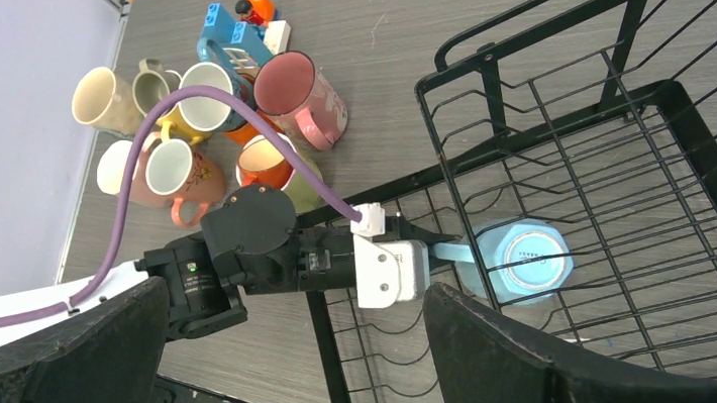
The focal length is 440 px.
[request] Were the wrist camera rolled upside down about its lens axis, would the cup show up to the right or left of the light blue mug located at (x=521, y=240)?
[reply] Right
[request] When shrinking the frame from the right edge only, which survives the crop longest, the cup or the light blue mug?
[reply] The cup
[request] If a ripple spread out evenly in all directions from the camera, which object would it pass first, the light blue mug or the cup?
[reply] The light blue mug
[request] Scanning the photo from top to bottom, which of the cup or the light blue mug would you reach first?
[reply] The cup
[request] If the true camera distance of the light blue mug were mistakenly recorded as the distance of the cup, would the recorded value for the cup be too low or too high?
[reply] Too low
